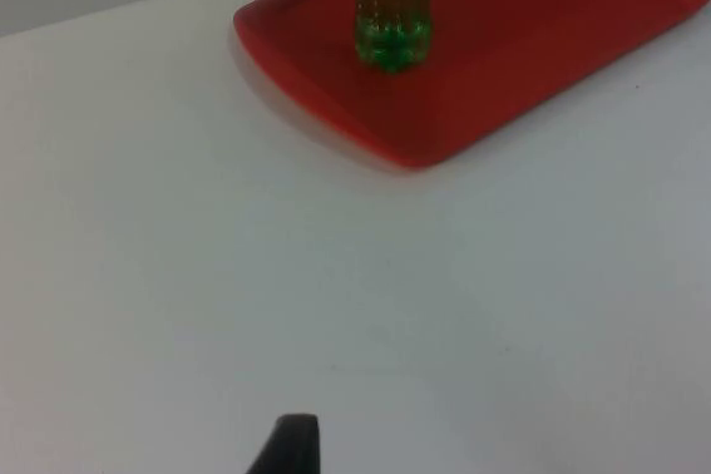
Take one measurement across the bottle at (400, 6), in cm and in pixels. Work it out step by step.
Real span: about 5.7 cm
Edge pixels: (356, 6), (429, 6)
Apparent span = 429 - 356 = 73 px
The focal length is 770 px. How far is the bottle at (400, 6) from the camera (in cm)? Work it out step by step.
Distance from the camera = focal length * real span / apparent span = 770 * 5.7 / 73 = 60.1 cm
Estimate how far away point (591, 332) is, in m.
0.463
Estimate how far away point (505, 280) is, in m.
0.492
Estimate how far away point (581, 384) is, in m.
0.440
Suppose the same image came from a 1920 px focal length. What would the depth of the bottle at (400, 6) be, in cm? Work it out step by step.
Distance from the camera = focal length * real span / apparent span = 1920 * 5.7 / 73 = 149.9 cm
